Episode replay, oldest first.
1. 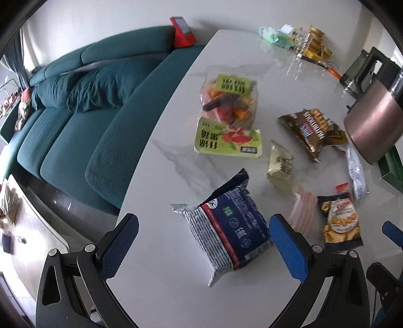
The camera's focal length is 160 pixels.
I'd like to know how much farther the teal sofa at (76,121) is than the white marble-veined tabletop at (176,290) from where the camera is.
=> Roughly 59.3 cm.
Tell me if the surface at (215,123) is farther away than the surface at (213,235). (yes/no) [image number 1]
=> Yes.
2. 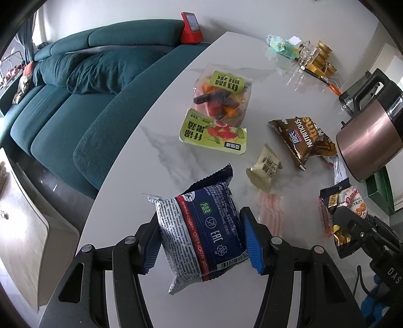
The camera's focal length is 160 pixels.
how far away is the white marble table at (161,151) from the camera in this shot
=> Somewhere near 17.0 cm.
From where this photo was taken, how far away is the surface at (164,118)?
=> It's 19.2 cm away.
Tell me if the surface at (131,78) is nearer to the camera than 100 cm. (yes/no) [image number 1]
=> Yes.
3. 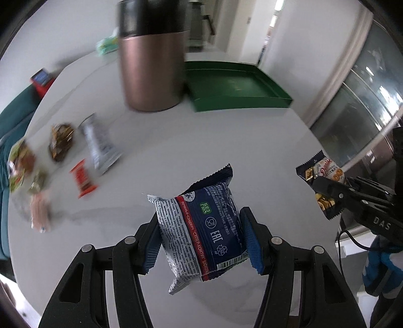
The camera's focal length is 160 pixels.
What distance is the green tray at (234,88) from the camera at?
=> That's 38.0 cm.
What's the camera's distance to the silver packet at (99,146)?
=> About 20.6 cm from the camera.
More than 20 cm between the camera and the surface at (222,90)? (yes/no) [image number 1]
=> No.
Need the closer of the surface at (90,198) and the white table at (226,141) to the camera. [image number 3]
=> Closer: the surface at (90,198)
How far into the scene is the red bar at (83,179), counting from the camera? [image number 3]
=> Close to 19.0 cm.
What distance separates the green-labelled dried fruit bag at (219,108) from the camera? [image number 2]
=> The camera is 15.8 cm from the green-labelled dried fruit bag at (219,108).
